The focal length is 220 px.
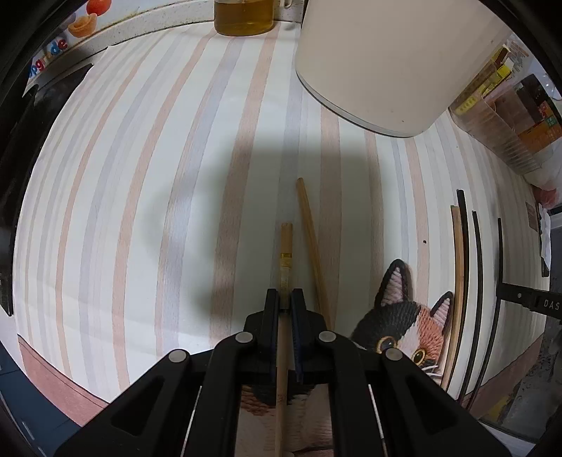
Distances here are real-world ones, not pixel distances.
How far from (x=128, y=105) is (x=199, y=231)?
0.496ft

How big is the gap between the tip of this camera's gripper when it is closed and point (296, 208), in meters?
0.054

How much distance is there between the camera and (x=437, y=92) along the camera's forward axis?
0.298 ft

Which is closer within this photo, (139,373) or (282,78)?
(139,373)

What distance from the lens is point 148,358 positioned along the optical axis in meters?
0.105

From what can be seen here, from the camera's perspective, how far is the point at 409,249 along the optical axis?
0.444ft

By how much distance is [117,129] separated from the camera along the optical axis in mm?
127

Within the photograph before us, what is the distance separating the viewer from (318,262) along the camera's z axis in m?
0.127

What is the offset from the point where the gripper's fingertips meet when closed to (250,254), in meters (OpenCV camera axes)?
(-0.018, -0.025, -0.007)

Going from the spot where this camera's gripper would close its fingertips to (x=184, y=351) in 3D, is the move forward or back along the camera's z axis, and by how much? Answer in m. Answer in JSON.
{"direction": "back", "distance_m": 0.064}

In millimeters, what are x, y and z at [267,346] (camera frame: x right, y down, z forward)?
(-5, 40, 72)

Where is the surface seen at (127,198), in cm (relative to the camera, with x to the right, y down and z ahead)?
(-10.8, -2.8, 12.0)

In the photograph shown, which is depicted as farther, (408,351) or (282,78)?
(282,78)

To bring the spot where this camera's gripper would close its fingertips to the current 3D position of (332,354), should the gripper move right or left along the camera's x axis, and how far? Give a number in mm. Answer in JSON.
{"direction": "right", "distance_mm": 18}

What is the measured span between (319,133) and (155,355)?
0.192m

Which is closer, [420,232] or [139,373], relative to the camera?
[139,373]

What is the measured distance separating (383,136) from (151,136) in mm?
185

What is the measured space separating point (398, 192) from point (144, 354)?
21.3cm

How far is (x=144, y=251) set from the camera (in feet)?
0.381

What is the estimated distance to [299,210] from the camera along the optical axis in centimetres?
13.1

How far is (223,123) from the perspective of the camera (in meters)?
0.136

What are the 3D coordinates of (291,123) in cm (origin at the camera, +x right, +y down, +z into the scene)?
(0.7, -8.4, 14.2)

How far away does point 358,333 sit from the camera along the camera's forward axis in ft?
0.399

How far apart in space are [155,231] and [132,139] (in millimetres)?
84

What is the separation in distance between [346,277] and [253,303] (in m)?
0.059
